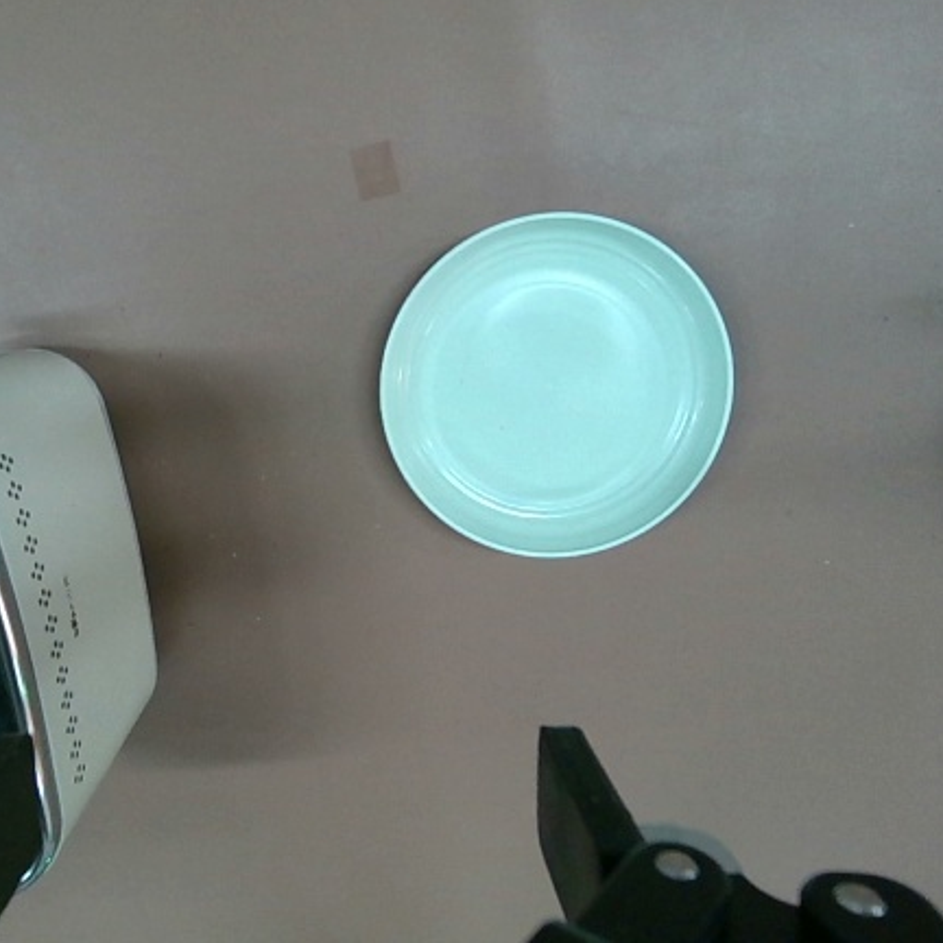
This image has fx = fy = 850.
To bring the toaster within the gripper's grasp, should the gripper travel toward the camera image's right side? no
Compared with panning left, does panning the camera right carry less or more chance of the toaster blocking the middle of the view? less
